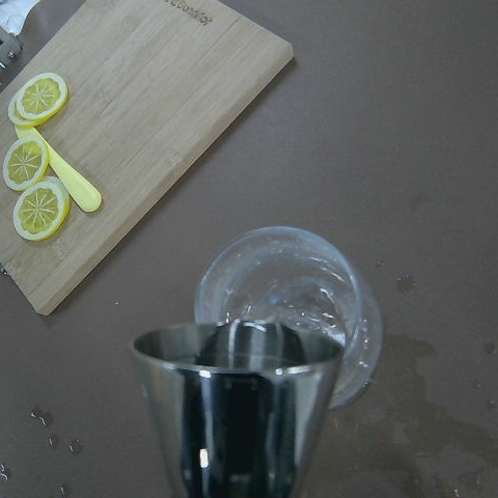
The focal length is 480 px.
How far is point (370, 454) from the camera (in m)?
0.33
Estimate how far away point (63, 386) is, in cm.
42.1
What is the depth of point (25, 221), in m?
0.46
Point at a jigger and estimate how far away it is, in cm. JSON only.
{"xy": [239, 391], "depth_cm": 17.4}
